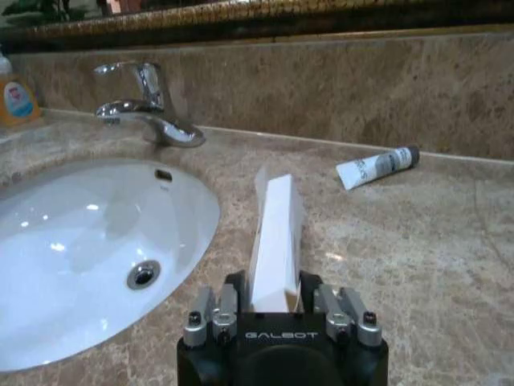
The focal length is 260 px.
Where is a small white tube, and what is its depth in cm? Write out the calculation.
Pixel: (376, 168)
Endpoints: (339, 178), (419, 154)
Span in pixels = sqrt((419 - 339)**2 + (178 - 154)**2) = 84 px
True span ~ 11.7 cm
Depth = focal length * true span / span in pixels = 260 * 11.7 / 84 = 36.2 cm
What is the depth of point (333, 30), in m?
0.39
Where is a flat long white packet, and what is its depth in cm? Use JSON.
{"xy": [274, 229], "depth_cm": 23.5}
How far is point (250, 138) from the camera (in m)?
0.50
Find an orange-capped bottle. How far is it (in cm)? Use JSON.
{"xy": [14, 99], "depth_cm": 72.2}
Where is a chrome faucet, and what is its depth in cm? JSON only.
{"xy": [151, 112], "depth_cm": 46.8}
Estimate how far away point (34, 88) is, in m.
0.80
